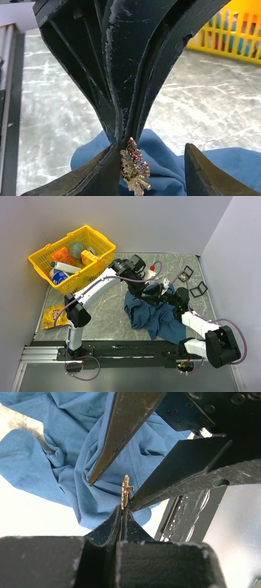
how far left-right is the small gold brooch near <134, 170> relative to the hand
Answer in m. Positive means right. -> -0.009
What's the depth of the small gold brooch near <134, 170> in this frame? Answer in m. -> 0.145
